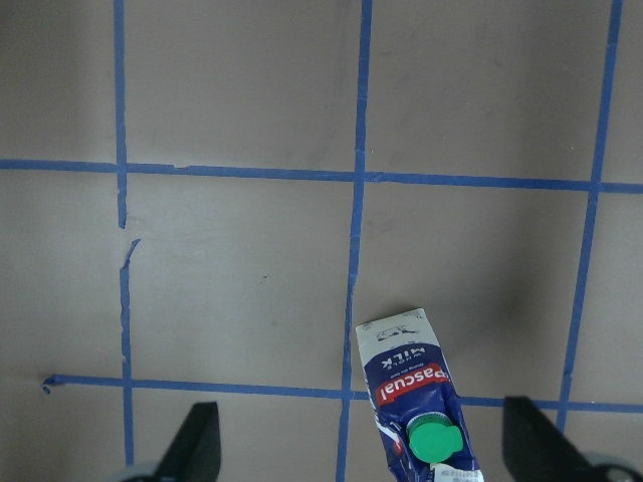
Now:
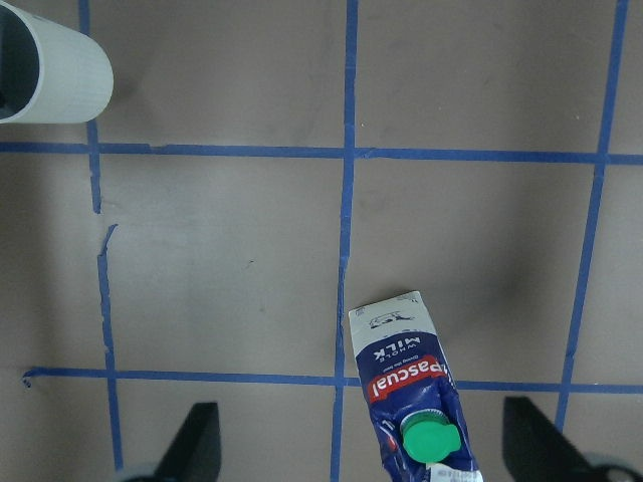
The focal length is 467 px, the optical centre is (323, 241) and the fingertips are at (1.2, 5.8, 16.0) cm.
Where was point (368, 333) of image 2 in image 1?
[375, 345]
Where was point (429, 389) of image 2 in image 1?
[434, 393]
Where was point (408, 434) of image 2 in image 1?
[414, 434]
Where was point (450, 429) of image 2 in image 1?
[453, 430]
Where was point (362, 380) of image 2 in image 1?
[370, 387]
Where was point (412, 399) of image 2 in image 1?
[418, 402]
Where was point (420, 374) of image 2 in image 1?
[425, 379]
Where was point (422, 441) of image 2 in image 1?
[426, 441]
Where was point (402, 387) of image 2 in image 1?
[408, 391]
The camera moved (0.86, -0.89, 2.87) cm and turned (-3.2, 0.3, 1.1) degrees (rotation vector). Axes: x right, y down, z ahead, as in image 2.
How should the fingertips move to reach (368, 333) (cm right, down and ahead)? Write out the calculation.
Match in image 1: (375, 345)
Lens distortion: small
Corrected for the turn = (375, 345) rotated by (3.2, -0.3, -1.1) degrees = (374, 317)
Parallax in y = 317 − 333 = -16 px
Pixels from centre = 317 − 241 = 76 px
Depth = (focal length × move down − pixels from centre × move ahead) ÷ parallax = (467 × (-0.89) − 76 × 2.87) ÷ (-16) = (-415.63 − 218.12) ÷ (-16) = -633.75 ÷ (-16) = 39.6 cm
Right of the camera = (x − centre x) × depth ÷ focal length = (368 − 323) × 39.6 ÷ 467 = 3.8 cm
Down from the camera = (y − centre y) × depth ÷ focal length = (333 − 241) × 39.6 ÷ 467 = 7.8 cm
Offset = (right, down, depth) − fingertips = (3.8, 7.8, 39.6) − (1.2, 5.8, 16.0) = (2.6, 2.0, 23.6) cm
Between the fingers? no
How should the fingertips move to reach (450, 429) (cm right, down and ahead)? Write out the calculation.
Match in image 1: (453, 430)
Lens distortion: small
Corrected for the turn = (453, 430) rotated by (3.2, -0.3, -1.1) degrees = (451, 398)
Parallax in y = 398 − 429 = -31 px
Pixels from centre = 398 − 241 = 157 px
Depth = (focal length × move down − pixels from centre × move ahead) ÷ parallax = (467 × (-0.89) − 157 × 2.87) ÷ (-31) = (-415.63 − 450.59) ÷ (-31) = -866.22 ÷ (-31) = 27.9 cm
Right of the camera = (x − centre x) × depth ÷ focal length = (450 − 323) × 27.9 ÷ 467 = 7.6 cm
Down from the camera = (y − centre y) × depth ÷ focal length = (429 − 241) × 27.9 ÷ 467 = 11.2 cm
Offset = (right, down, depth) − fingertips = (7.6, 11.2, 27.9) − (1.2, 5.8, 16.0) = (6.4, 5.4, 11.9) cm
Between the fingers? no
